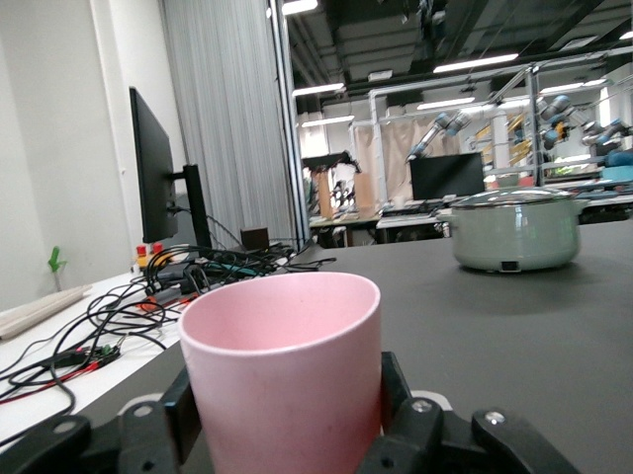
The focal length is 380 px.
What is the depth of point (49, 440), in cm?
9.9
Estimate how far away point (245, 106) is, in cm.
260.9
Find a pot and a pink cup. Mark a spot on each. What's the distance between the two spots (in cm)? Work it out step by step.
Pot: pixel (510, 229), depth ~ 71.7 cm
Pink cup: pixel (258, 389), depth ~ 10.0 cm
Difference across the image ~ 38.0 cm
Depth difference = 71.7 - 10.0 = 61.7 cm
Distance = sqrt(difference across the image**2 + depth difference**2) = sqrt(38.0**2 + 61.7**2) = 72.5 cm
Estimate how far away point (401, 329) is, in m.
0.519
